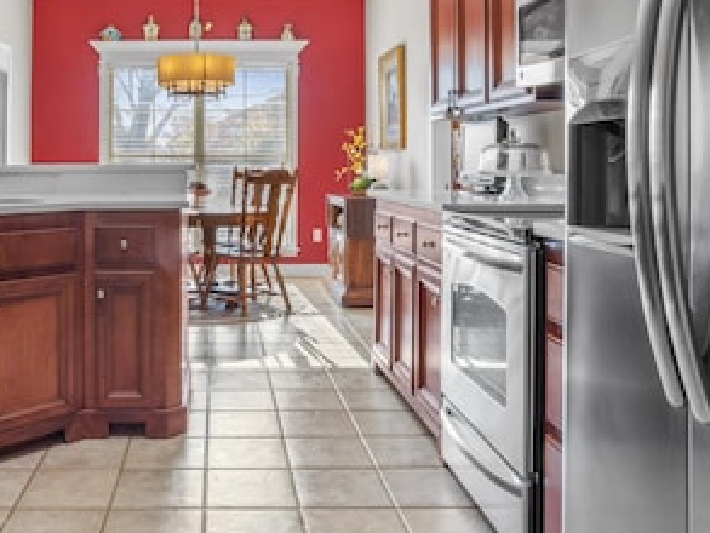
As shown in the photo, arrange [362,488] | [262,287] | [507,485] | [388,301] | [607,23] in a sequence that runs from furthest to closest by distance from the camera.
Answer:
[262,287] > [388,301] > [362,488] > [507,485] > [607,23]

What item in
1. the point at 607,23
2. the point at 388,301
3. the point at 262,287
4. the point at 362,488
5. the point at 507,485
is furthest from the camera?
the point at 262,287

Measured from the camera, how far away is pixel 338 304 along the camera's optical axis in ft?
19.8

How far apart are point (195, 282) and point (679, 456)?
5.33 meters

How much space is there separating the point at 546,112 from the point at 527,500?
5.68 feet

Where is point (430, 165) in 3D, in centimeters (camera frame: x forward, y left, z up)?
(515, -47, 67)

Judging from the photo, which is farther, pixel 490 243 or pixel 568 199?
pixel 490 243

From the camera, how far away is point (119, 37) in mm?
7002

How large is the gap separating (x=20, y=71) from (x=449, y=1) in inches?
177

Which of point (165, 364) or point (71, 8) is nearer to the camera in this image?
point (165, 364)

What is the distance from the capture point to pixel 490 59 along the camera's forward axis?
3201mm

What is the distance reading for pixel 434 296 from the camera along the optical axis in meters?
3.02

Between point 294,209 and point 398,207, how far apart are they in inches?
160

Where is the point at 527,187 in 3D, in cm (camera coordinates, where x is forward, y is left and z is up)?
(319, -66, 32)

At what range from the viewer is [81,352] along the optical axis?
2848 mm

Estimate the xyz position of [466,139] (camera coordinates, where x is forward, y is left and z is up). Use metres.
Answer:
(4.21, -0.58, 0.69)

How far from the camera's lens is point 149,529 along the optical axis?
2.28 meters

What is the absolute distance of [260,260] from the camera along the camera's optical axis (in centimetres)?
537

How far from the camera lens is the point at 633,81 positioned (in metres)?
1.00

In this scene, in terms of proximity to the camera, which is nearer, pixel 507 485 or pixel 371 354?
pixel 507 485

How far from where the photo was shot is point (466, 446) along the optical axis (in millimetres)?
2551

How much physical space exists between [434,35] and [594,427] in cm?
302

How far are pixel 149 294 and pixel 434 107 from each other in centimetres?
183
